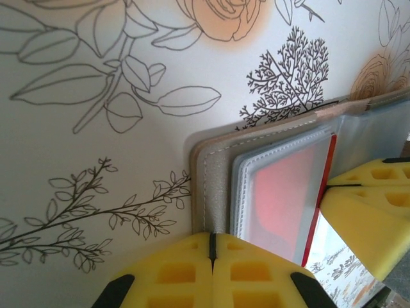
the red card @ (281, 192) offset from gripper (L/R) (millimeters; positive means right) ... 28
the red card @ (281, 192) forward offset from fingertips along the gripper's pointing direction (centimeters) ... 1.5
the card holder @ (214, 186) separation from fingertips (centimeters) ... 2.6
